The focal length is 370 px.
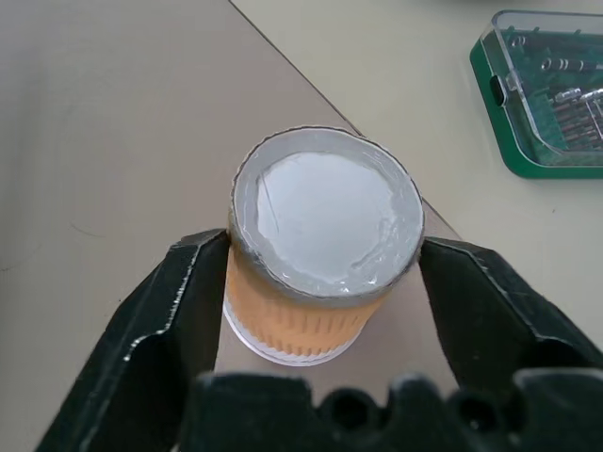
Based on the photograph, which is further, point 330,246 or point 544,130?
point 544,130

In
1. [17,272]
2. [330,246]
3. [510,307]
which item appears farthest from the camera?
[17,272]

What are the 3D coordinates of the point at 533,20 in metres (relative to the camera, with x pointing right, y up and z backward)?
(0.155, 0.135, -0.242)

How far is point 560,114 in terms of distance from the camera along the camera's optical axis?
215 millimetres

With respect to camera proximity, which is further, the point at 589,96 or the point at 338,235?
the point at 589,96

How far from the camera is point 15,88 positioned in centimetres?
19.3

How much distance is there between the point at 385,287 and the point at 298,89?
6.73 inches

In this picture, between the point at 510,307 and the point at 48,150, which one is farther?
the point at 48,150

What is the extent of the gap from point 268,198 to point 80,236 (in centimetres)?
11.5

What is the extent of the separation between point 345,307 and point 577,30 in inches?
11.08

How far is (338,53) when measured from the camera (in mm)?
246

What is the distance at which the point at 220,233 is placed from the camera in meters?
0.103

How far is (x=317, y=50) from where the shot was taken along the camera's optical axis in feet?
0.799

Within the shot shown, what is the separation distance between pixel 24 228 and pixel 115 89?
0.089 meters

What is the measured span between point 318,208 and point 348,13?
0.226 metres

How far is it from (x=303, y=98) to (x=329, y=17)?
3.17 inches

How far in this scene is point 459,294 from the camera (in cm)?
8.5

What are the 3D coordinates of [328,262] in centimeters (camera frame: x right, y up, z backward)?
(0.7, -0.9, -9.0)

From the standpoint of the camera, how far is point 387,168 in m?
0.104

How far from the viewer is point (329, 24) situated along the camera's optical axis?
10.10 inches

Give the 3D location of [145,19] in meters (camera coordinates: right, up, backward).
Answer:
(-0.096, 0.129, -0.231)

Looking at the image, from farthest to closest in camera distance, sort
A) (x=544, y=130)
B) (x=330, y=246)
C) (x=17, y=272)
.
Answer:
(x=544, y=130)
(x=17, y=272)
(x=330, y=246)

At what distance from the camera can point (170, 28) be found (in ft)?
0.758
